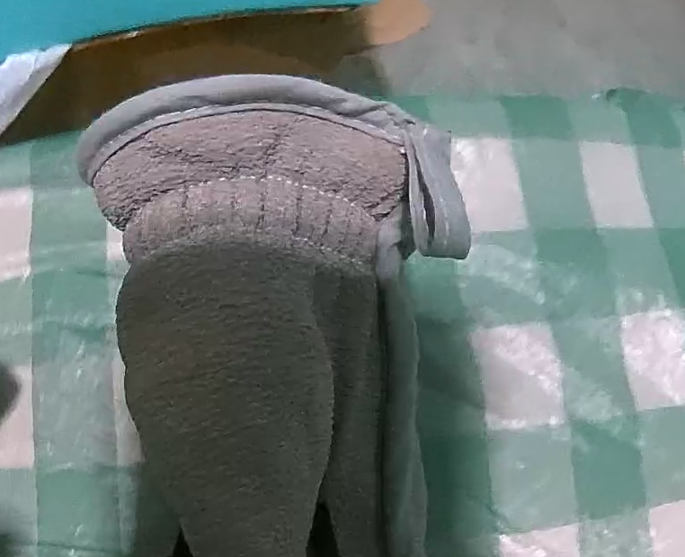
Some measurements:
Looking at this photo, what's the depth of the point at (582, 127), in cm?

approximately 20.8 cm

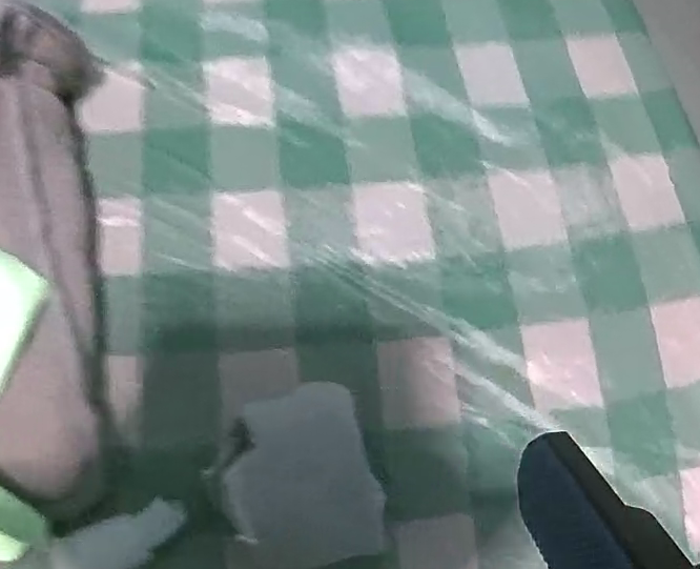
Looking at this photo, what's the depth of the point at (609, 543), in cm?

approximately 8.0 cm

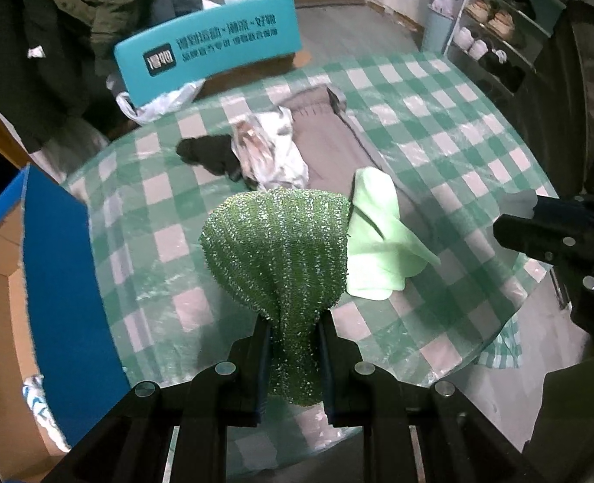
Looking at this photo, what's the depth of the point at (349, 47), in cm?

approximately 97.1 cm

